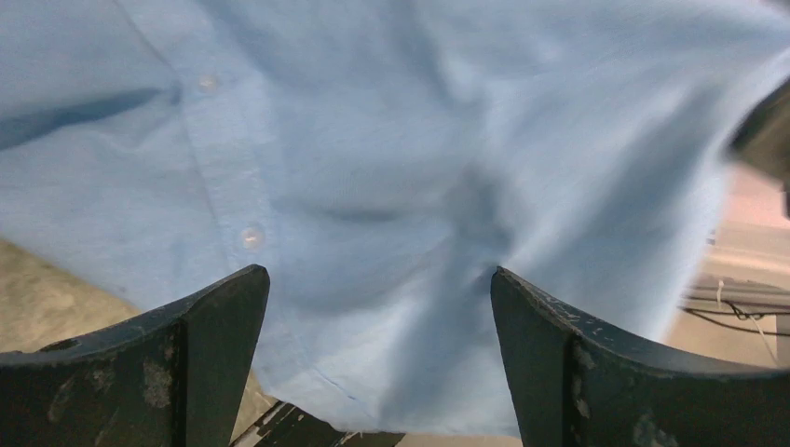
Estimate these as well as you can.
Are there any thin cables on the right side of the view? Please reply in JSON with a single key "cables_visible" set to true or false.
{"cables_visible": true}

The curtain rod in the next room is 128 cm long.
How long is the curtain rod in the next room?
The curtain rod in the next room is 128 cm long.

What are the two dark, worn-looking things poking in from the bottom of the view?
The gripper's fingers

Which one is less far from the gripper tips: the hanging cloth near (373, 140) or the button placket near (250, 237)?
The hanging cloth is the nearer one.

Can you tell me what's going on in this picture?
A light blue buttoned garment is spread out in front of a gripper's two dark fingers, with some thin cables visible off to the right.

